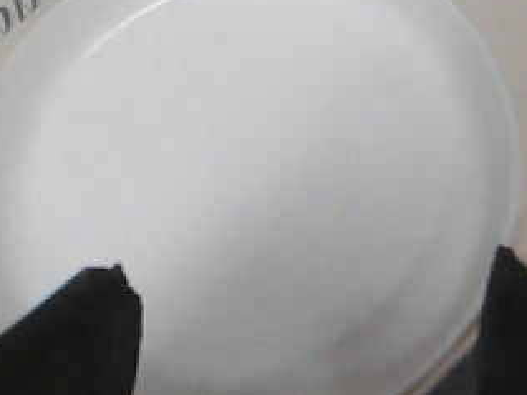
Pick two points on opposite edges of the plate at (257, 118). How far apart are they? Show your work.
Physical size ~ 18.0 cm
Opposite edges: (38, 21), (449, 344)
Size in the image = sqrt((449 - 38)**2 + (344 - 21)**2) = 523 px
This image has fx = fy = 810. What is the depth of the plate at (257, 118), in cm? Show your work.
Distance from the camera = focal length * physical size / size in the image = 810 * 18.0 / 523 = 27.9 cm
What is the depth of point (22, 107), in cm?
29.2
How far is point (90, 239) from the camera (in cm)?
28.3
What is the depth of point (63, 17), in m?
0.296
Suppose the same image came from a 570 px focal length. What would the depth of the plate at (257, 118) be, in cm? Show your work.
Distance from the camera = focal length * physical size / size in the image = 570 * 18.0 / 523 = 19.6 cm
